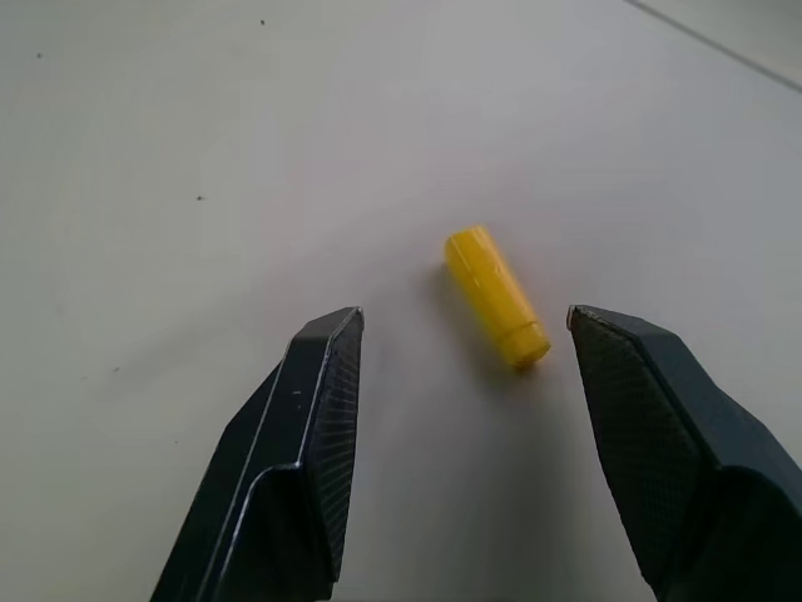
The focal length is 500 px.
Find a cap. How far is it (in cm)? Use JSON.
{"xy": [496, 295], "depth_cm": 11.3}
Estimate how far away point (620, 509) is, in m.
0.076
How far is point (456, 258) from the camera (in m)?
0.120
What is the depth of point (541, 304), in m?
0.121
